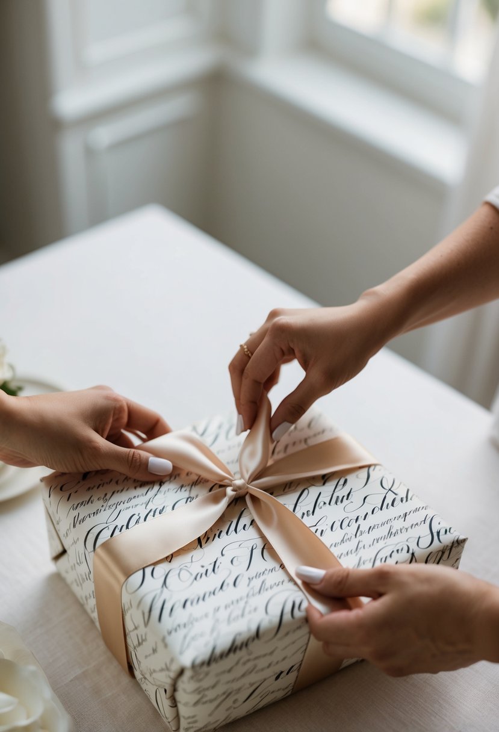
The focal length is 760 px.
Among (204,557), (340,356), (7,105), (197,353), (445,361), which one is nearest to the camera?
(204,557)

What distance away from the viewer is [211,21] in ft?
6.42

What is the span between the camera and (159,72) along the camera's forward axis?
1883 millimetres

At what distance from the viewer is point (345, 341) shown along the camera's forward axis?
87 cm

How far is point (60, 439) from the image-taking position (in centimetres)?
75

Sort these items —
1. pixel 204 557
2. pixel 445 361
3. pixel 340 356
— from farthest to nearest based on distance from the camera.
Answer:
pixel 445 361, pixel 340 356, pixel 204 557

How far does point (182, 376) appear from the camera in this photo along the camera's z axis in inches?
41.3

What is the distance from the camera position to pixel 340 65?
6.45 ft

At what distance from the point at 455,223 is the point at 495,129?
19 cm

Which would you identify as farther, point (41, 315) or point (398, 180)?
point (398, 180)

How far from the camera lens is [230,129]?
6.82 ft

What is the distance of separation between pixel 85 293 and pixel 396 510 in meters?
0.64

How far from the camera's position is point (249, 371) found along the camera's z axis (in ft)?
2.79

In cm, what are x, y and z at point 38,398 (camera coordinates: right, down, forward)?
(-22, 3, 80)

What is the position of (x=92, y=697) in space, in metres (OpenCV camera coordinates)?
(-0.15, 0.31, 0.72)

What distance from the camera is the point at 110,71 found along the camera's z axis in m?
1.81

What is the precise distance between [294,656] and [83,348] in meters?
0.57

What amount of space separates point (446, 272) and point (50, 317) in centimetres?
57

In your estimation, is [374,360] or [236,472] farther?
[374,360]

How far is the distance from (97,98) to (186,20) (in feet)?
1.12

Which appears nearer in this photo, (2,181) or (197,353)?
(197,353)

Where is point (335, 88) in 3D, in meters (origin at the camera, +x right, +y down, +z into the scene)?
(0.21, -0.68, 1.87)

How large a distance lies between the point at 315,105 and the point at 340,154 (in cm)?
13
